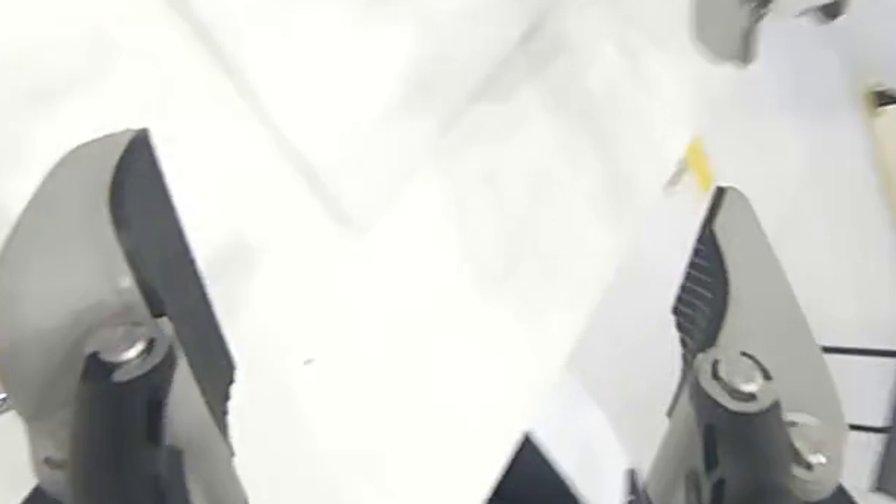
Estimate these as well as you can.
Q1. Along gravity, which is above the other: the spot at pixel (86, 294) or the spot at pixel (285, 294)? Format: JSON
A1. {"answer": "spot at pixel (86, 294)"}

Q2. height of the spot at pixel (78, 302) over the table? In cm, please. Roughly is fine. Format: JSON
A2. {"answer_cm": 16}

